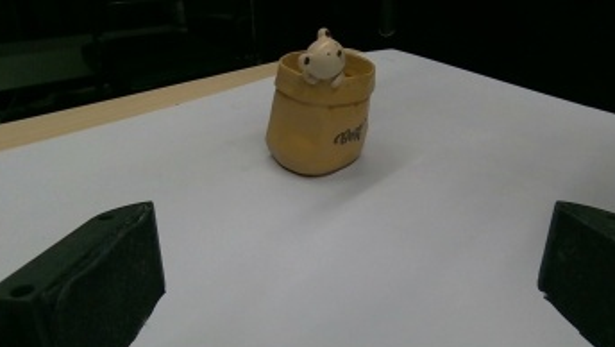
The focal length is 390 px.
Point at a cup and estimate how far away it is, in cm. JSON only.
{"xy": [319, 122], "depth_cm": 27.9}
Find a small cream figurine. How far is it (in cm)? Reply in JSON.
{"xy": [320, 59], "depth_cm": 24.7}
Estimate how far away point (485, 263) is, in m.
0.244
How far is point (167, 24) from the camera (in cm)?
153.1
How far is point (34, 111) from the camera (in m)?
1.661
